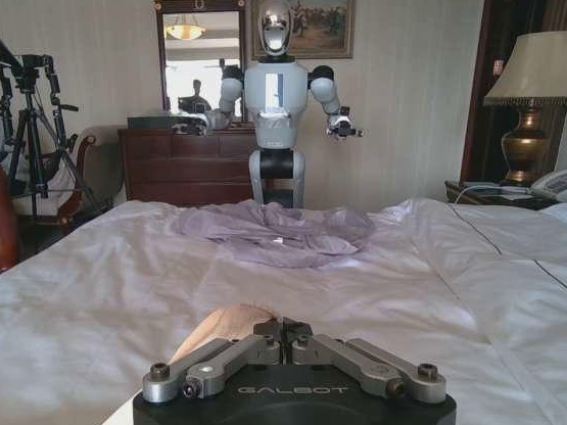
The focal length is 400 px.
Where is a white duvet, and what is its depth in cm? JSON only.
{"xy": [479, 291], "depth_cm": 76.5}
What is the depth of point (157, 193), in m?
3.114
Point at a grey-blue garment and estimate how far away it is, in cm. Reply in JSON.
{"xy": [272, 235], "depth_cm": 112.1}
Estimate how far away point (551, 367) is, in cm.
53.7
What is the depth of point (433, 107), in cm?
322.1
